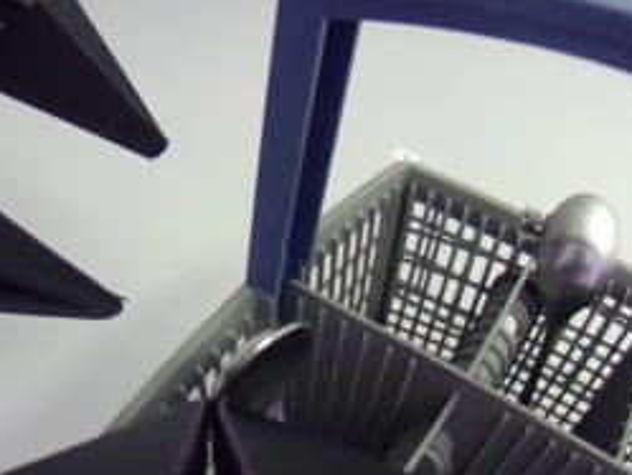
what is distance of the upright spoon at (577,237) to the camera
Give it in meters. Answer in JSON.

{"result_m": 0.176}

Find the depth of the spot at (13,387). Give it in meters. Answer in JSON.

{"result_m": 0.255}

If you measured straight from the spot at (343,415) to the upright spoon at (577,237) with a ruler, what would you get, in meters? Answer in JSON.

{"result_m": 0.094}

the spot at (343,415) vs the spot at (219,298), which is further away
Answer in JSON.

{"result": "spot at (219,298)"}

Quick one: depth of the spot at (437,410), in meters? Answer in JSON.

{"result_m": 0.151}

